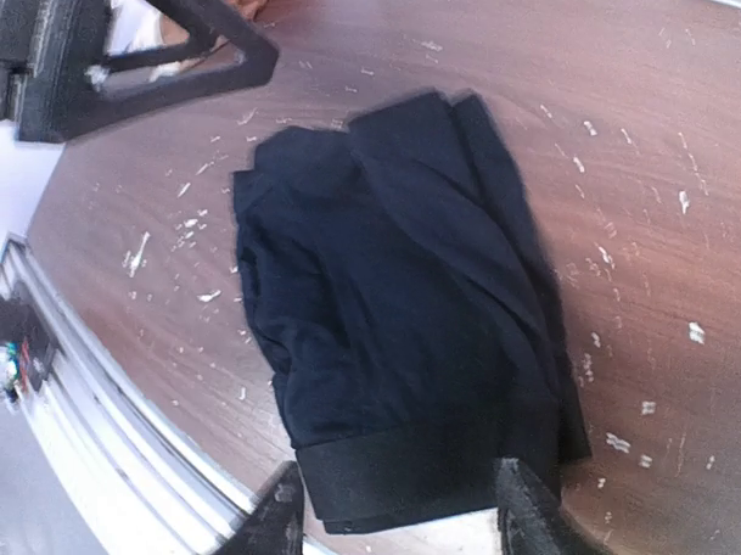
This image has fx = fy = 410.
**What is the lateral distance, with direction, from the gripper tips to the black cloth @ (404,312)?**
To line the gripper up with the black cloth @ (404,312), it needs to move 0.003 m right.

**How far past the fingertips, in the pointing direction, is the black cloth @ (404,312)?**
The forward distance from the fingertips along the tool axis to the black cloth @ (404,312) is 0.113 m.

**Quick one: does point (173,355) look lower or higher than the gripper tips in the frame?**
Point (173,355) is higher in the frame.

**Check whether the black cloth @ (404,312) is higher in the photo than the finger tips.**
Yes.

